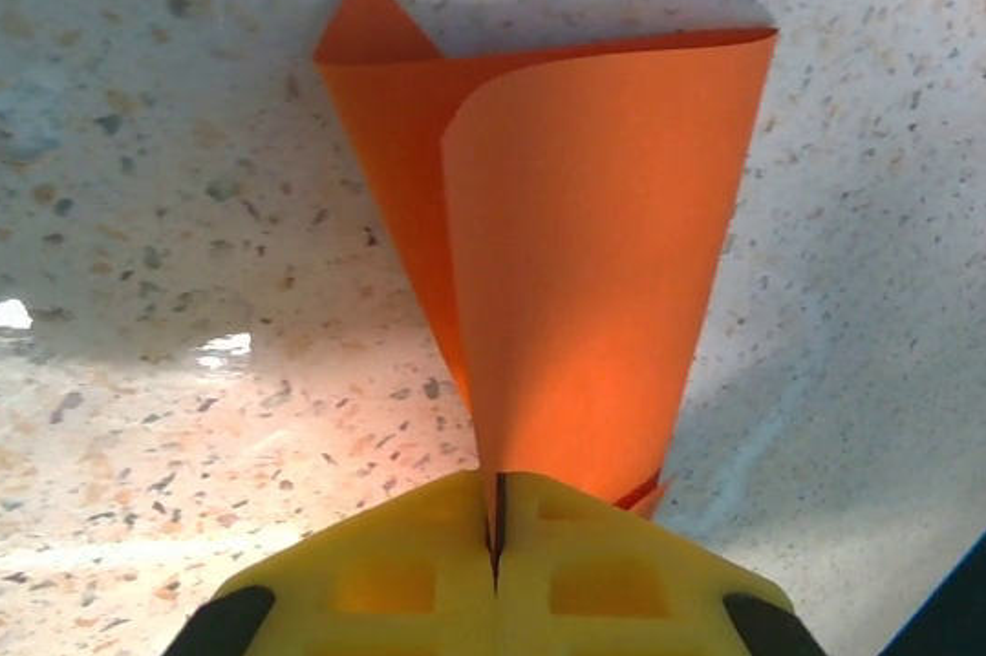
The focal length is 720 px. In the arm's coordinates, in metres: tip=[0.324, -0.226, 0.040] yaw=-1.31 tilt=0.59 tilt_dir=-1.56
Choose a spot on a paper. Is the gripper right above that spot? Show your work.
Paper: at (608, 212)
Spot straight below the gripper: (394, 370)
Gap right in the image ≈ 0.033 m
Gap up in the image ≈ 0.023 m
Image right, in the arm's axes = (cos(yaw), sin(yaw)) = (cos(-1.31), sin(-1.31)) = (0.258, -0.966)
Image up, in the arm's axes = (-sin(yaw), cos(yaw)) = (0.966, 0.258)
Move = gap right × image right + gap up × image up = 0.033 × (0.258, -0.966) + 0.023 × (0.966, 0.258) = (0.031, -0.026) m
Goal = tip + move = (0.324, -0.226) + (0.031, -0.026) = (0.355, -0.252) m
Distance to move = √(0.031² + (-0.026)²) = 0.040 m
Lined up (within 0.02 m)? 0.040 ≥ 0.02, so no
